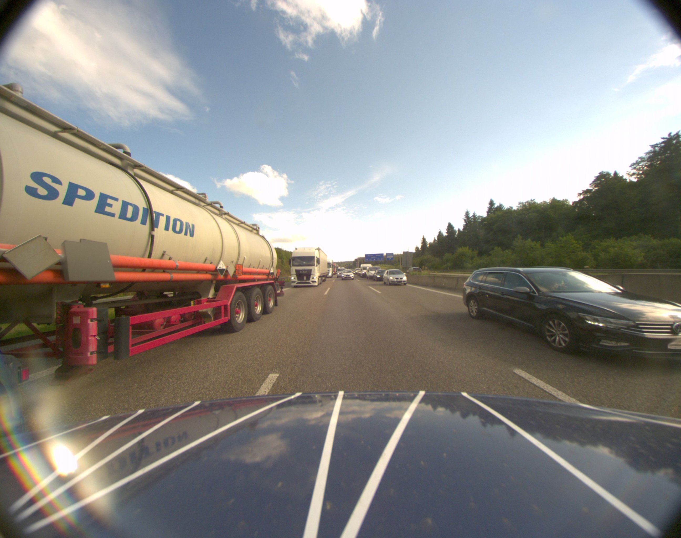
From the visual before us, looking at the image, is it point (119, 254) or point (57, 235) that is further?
point (119, 254)

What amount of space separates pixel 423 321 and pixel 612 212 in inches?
3417

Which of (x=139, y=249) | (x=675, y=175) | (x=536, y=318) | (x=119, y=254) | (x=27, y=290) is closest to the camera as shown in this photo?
(x=27, y=290)

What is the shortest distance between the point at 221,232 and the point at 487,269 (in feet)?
151

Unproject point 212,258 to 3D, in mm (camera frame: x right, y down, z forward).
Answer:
(-2961, -291, 5495)

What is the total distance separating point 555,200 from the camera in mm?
70126

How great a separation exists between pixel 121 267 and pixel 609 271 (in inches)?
1363

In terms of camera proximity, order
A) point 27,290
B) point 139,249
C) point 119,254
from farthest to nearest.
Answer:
point 139,249 → point 119,254 → point 27,290

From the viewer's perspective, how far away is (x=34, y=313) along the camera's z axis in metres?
2.88

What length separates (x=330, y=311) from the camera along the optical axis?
9.83m

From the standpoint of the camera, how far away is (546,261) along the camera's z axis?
34369 mm

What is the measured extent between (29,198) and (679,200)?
76.6 m

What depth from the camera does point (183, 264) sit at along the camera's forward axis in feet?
15.0

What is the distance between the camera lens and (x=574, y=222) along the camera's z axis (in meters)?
78.0

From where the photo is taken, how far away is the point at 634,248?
102 ft

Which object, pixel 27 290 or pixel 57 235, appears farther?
pixel 57 235

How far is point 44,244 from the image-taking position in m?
2.45

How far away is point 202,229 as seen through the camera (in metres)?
5.20

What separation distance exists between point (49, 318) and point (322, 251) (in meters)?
24.3

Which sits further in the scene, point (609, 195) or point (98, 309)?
point (609, 195)

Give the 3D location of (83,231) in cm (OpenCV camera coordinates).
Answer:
(-301, -46, 279)

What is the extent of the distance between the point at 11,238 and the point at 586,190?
9334cm

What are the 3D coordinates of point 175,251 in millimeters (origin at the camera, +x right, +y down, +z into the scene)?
(-2986, -367, 4301)
